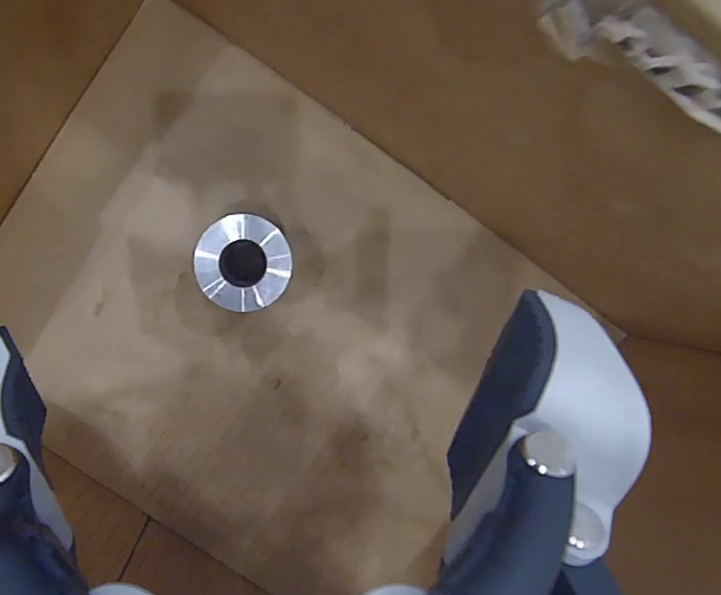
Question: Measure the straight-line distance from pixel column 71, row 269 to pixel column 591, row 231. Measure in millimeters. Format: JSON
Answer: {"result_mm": 223}

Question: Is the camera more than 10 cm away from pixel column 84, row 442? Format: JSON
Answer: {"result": true}

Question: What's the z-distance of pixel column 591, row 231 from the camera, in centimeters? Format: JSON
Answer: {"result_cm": 18.5}

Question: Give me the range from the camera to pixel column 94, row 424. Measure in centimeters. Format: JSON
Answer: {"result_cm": 23.3}

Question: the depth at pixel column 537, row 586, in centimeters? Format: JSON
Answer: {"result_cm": 7.0}

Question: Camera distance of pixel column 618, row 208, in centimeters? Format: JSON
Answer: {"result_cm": 15.9}

